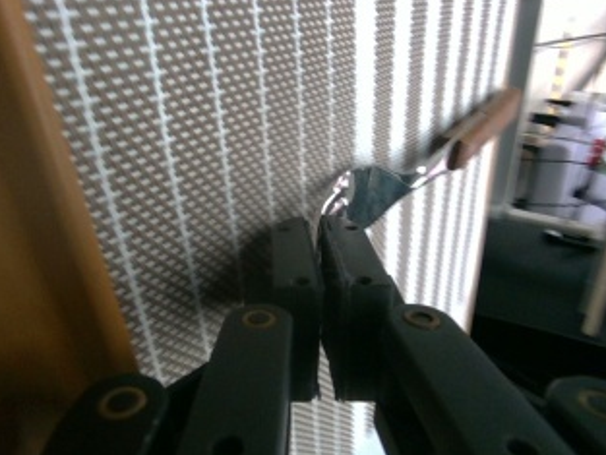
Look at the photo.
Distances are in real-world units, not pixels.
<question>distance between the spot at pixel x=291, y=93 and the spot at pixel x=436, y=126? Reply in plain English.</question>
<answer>Straight-line distance, the spot at pixel x=291, y=93 to the spot at pixel x=436, y=126: 9.0 cm.</answer>
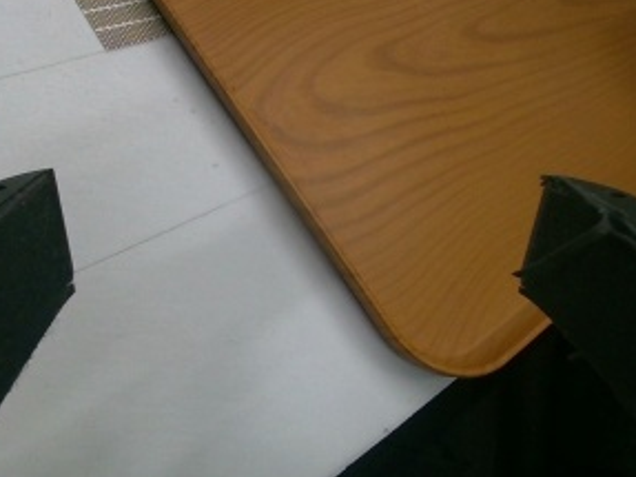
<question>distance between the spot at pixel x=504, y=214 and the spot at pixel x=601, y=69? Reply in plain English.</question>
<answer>Straight-line distance, the spot at pixel x=504, y=214 to the spot at pixel x=601, y=69: 15.1 cm.</answer>
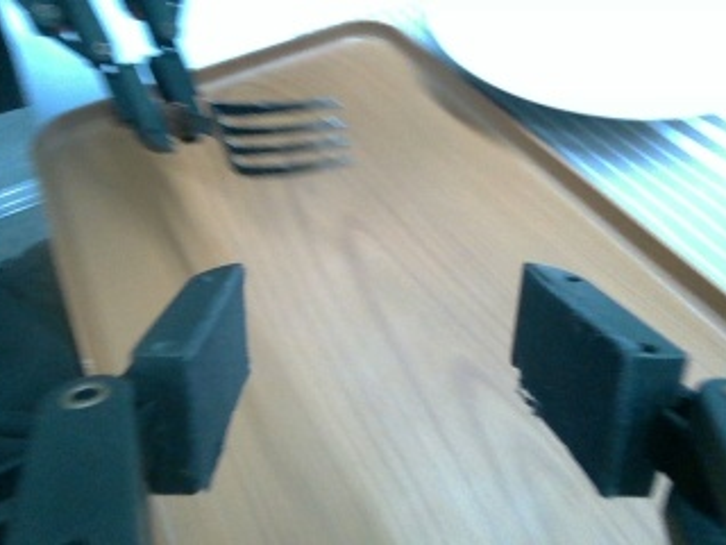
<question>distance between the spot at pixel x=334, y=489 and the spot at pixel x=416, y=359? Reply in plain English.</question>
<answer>Straight-line distance, the spot at pixel x=334, y=489 to the spot at pixel x=416, y=359: 6.5 cm.</answer>
